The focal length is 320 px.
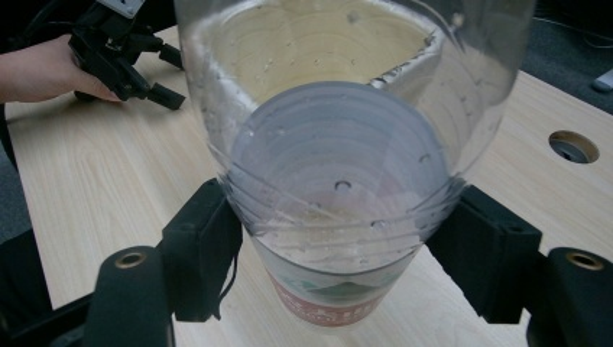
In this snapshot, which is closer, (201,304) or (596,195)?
(201,304)

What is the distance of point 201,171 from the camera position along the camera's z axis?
0.35 m

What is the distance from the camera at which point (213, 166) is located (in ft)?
1.15

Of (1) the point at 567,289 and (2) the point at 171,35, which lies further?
(2) the point at 171,35

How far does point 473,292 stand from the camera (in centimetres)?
7.9

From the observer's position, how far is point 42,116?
412mm

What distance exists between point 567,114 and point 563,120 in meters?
0.01

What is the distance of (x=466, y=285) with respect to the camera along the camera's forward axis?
8.2 cm

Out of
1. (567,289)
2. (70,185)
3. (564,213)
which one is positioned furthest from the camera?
(70,185)

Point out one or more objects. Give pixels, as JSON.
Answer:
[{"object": "red-and-white label", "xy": [333, 304]}]

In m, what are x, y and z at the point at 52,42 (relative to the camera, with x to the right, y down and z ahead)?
(-0.285, -0.147, 0.352)

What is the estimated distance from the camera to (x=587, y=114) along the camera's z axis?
15.03 inches

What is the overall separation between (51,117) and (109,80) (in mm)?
130

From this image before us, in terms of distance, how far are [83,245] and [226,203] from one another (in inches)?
11.69

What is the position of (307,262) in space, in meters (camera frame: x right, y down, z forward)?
(0.000, 0.021, 0.075)

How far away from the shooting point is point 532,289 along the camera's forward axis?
70mm

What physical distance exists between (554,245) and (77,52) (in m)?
0.53

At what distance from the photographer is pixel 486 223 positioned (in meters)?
0.07
